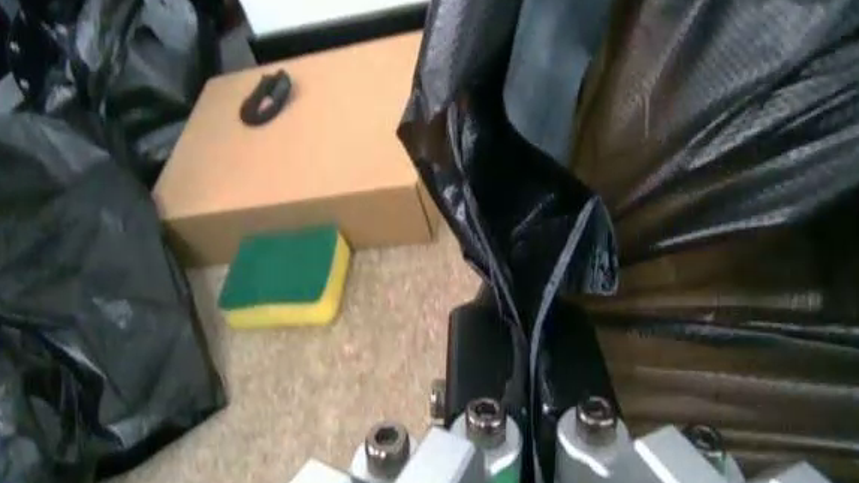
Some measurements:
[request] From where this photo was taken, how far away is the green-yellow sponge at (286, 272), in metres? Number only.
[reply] 0.433
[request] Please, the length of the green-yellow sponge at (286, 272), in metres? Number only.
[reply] 0.117
